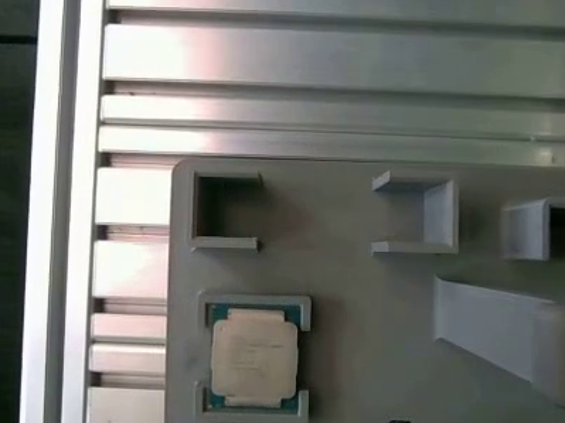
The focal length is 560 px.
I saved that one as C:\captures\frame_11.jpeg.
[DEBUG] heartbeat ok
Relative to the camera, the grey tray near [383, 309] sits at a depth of 0.298 m.
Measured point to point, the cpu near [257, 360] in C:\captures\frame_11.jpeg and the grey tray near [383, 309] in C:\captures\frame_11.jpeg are 0.072 m apart.
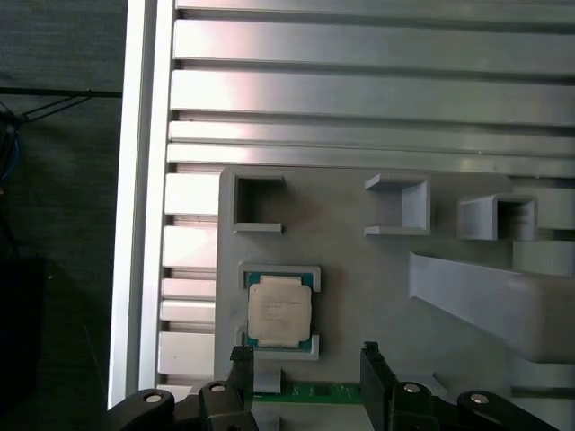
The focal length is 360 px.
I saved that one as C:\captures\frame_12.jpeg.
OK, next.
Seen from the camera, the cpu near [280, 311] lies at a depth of 0.245 m.
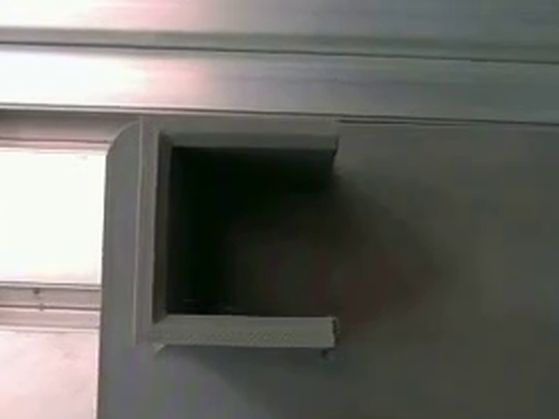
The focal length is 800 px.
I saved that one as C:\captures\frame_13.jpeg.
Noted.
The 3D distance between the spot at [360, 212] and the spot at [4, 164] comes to 0.080 m.
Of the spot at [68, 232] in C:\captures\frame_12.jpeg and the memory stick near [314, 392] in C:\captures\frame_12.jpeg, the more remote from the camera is the spot at [68, 232] in C:\captures\frame_12.jpeg.
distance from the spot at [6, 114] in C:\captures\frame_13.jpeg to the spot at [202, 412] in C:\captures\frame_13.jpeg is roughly 0.082 m
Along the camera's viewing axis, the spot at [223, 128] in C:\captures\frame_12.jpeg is 0.273 m out.
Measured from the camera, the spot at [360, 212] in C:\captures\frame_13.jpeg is 0.171 m away.
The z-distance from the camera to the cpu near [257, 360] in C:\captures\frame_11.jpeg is 0.280 m.
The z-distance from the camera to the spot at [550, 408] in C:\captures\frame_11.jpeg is 0.299 m.
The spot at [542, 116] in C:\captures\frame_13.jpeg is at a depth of 0.181 m.
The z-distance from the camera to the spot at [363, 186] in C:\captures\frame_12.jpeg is 0.263 m.
